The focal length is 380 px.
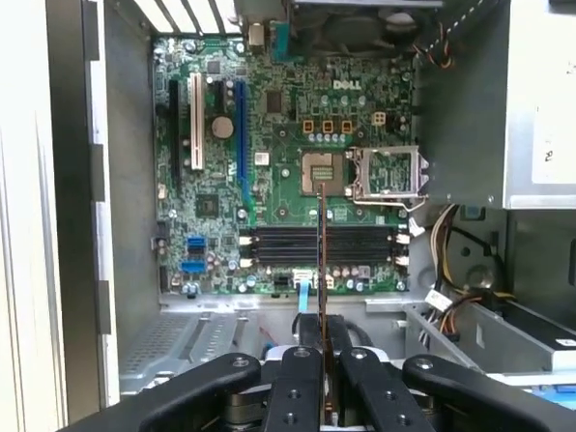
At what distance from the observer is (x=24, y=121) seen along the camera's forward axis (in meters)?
0.373

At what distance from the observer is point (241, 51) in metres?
0.355

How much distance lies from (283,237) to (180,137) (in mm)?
133

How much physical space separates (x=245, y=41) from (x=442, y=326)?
32.4cm

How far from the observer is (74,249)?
212mm

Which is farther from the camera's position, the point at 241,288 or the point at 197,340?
the point at 241,288

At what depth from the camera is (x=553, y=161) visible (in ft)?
0.756

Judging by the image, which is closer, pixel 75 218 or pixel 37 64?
pixel 75 218

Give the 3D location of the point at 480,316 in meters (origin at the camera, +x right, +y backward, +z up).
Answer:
(0.167, -0.325, -0.087)

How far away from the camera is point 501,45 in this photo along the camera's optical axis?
0.765ft

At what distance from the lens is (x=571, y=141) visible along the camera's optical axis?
0.230 metres

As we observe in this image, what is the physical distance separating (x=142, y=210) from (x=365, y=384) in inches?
11.21

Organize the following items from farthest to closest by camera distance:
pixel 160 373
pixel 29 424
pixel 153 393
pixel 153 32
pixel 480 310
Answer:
pixel 29 424 > pixel 153 32 > pixel 480 310 > pixel 160 373 > pixel 153 393

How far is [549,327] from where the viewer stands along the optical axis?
0.279 meters

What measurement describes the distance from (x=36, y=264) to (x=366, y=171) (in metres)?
0.340

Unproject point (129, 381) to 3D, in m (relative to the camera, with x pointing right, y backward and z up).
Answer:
(-0.102, -0.243, -0.106)

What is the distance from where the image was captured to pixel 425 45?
0.324 meters
